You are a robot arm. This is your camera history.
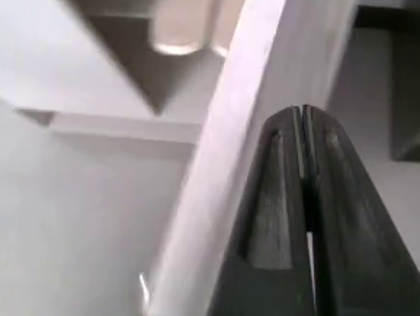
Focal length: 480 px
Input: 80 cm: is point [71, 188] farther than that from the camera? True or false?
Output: True
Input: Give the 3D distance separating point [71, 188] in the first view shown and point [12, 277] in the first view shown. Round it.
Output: ~23 cm
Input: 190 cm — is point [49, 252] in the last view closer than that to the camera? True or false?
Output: True
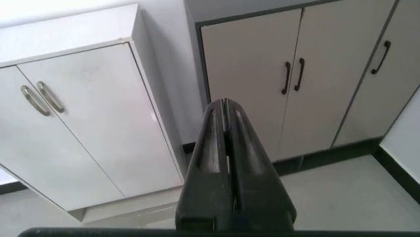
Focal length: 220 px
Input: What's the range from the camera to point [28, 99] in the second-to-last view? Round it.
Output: ~93 cm
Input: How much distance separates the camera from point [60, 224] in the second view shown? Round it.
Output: ~105 cm
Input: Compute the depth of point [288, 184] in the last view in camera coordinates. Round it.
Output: ~116 cm
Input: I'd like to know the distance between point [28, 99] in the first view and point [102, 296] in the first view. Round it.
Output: ~42 cm
